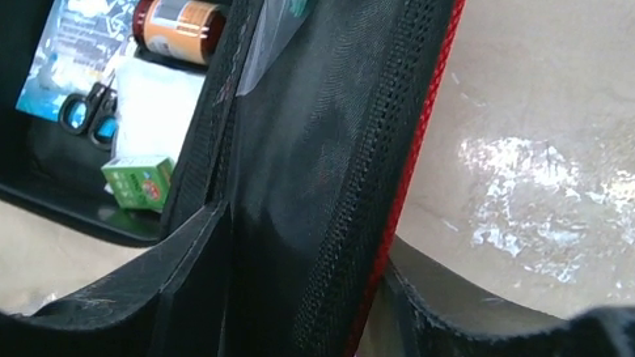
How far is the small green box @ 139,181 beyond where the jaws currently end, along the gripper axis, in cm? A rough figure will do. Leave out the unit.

13

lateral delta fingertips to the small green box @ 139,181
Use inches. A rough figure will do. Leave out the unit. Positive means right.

-4

